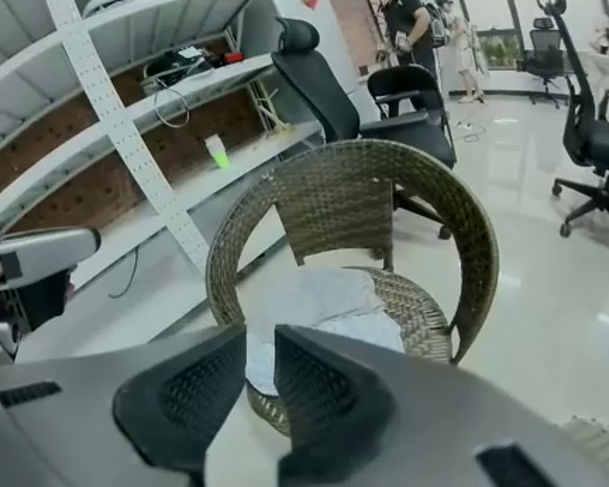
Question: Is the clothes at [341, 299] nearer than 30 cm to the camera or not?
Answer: No

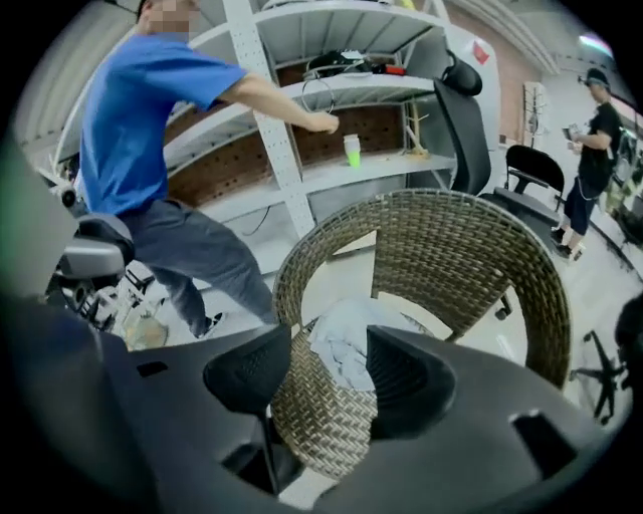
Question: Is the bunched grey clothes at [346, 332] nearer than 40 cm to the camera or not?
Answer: Yes

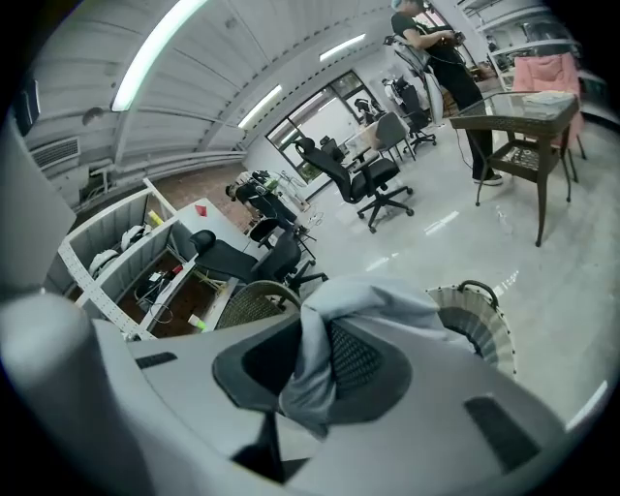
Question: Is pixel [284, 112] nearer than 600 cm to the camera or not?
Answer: Yes

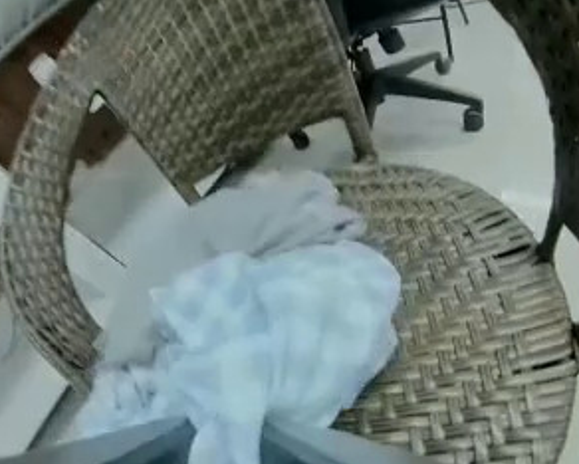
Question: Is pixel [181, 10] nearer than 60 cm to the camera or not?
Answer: Yes

